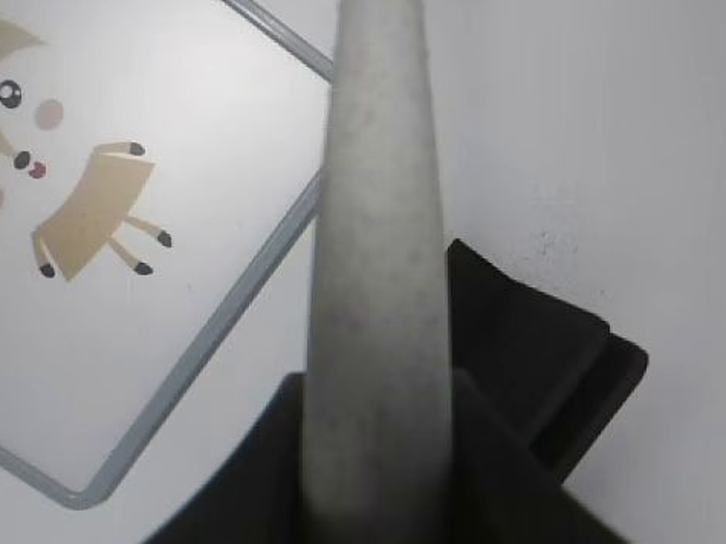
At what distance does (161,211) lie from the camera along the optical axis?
1.040 feet

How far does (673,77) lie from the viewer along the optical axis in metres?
0.32

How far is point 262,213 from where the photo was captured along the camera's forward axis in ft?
1.04

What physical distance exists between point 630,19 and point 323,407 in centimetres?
28.4

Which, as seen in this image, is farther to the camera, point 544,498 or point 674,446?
point 674,446

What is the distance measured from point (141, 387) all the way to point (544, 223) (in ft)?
0.62

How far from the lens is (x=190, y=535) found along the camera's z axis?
0.08 m

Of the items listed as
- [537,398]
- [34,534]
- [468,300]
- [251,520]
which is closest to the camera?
[251,520]

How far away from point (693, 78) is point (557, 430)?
0.18 m

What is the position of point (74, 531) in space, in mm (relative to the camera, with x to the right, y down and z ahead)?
(-128, 115, 340)

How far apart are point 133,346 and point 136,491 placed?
0.07 meters

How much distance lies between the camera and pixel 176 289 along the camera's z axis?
321 millimetres

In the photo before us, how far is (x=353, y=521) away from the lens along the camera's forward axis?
8.4 centimetres

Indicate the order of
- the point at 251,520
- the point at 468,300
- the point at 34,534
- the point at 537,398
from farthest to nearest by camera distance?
1. the point at 34,534
2. the point at 468,300
3. the point at 537,398
4. the point at 251,520

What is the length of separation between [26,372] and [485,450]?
28.2cm

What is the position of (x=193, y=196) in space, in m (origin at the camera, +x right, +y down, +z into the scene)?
(-0.071, -0.032, 0.316)

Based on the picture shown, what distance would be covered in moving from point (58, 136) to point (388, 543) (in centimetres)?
27.5

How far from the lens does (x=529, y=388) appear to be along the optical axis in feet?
0.75

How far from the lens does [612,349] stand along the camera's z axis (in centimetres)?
22.9

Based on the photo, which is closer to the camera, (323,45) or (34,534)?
(323,45)

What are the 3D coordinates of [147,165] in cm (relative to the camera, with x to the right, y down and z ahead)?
(-8.9, -4.4, 31.4)

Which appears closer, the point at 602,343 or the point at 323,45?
the point at 602,343

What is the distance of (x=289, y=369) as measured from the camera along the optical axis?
33.4cm
